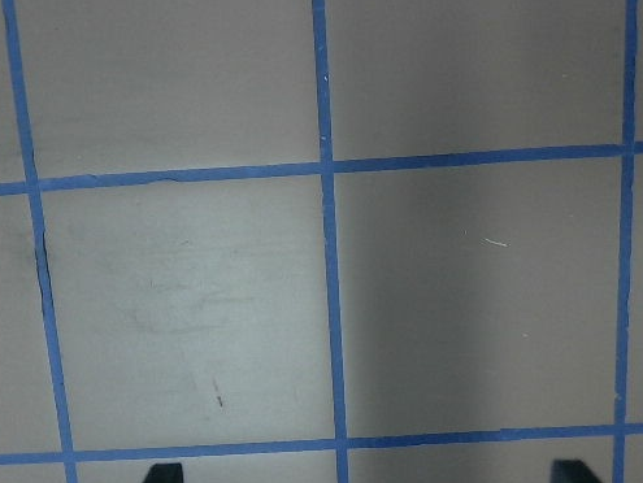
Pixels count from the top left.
As far as I can tell, the point at (x=53, y=269) is 501mm from the camera.
The camera depth at the point at (x=47, y=436) is 522mm.
In this image, the depth of the point at (x=222, y=244) is roughly 497mm.
The Euclidean distance from the point at (x=53, y=269) to the point at (x=259, y=33) measures 257mm.
